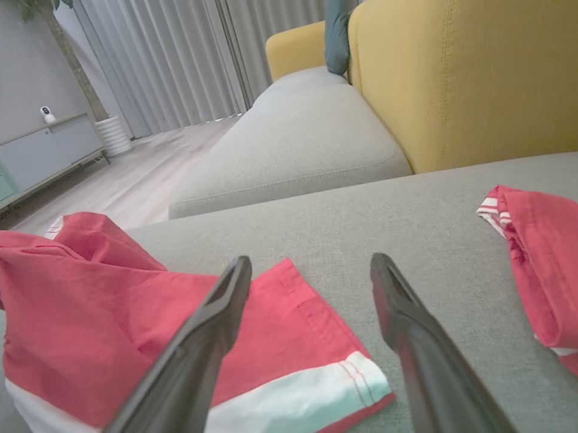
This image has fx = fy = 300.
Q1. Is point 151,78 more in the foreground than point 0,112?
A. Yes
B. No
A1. B

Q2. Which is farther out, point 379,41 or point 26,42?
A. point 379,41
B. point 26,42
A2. B

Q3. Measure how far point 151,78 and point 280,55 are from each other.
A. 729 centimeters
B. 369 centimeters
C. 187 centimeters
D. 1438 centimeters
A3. C

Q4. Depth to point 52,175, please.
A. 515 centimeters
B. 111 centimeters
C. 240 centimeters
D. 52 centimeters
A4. C

